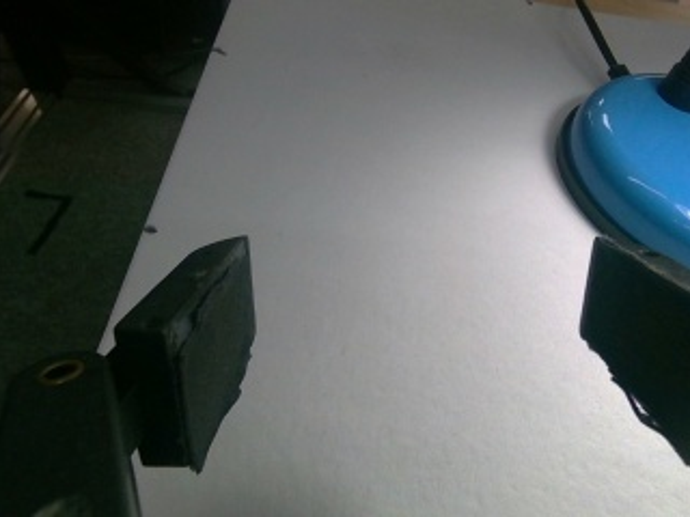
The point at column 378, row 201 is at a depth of 18.9 cm.
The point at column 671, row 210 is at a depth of 17.4 cm.
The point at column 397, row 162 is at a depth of 20.5 cm.
